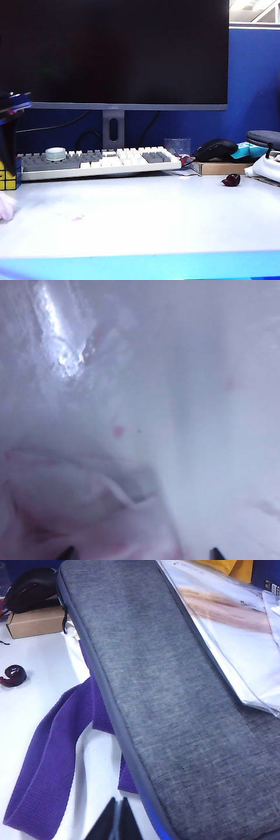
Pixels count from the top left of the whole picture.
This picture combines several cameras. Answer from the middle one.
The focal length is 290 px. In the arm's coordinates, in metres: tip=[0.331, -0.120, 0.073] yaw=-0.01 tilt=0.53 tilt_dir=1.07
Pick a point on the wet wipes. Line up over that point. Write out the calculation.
Wet wipes: pixel (83, 524)
Going straight down, the gripper lands at: (124, 506)
Offset right in the picture: about -0.019 m
Offset up in the picture: about -0.008 m
Picture right, in the arm's axes = (cos(yaw), sin(yaw)) = (cos(-0.01), sin(-0.01)) = (1.000, -0.010)
Picture up, in the arm's axes = (-sin(yaw), cos(yaw)) = (0.010, 1.000)
Move = offset right * picture right + offset up * picture up = -0.019 * (1.000, -0.010) + (-0.008) * (0.010, 1.000) = (-0.019, -0.008) m
Target = tip + move = (0.331, -0.120) + (-0.019, -0.008) = (0.312, -0.128) m
Distance to move = sqrt((-0.019)^2 + (-0.008)^2) = 0.021 m
Lined up to begin with (within 0.02 m)? 0.021 >= 0.02, so no
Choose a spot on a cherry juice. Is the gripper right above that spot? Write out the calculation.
Cherry juice: pixel (117, 432)
Going straight down, the gripper lands at: (124, 506)
Offset right in the picture: about -0.003 m
Offset up in the picture: about 0.037 m
Picture right, in the arm's axes = (cos(yaw), sin(yaw)) = (cos(-0.01), sin(-0.01)) = (1.000, -0.010)
Picture up, in the arm's axes = (-sin(yaw), cos(yaw)) = (0.010, 1.000)
Move = offset right * picture right + offset up * picture up = -0.003 * (1.000, -0.010) + 0.037 * (0.010, 1.000) = (-0.003, 0.037) m
Target = tip + move = (0.331, -0.120) + (-0.003, 0.037) = (0.328, -0.083) m
Distance to move = sqrt((-0.003)^2 + 0.037^2) = 0.037 m
Lined up (within 0.02 m)? 0.037 >= 0.02, so no
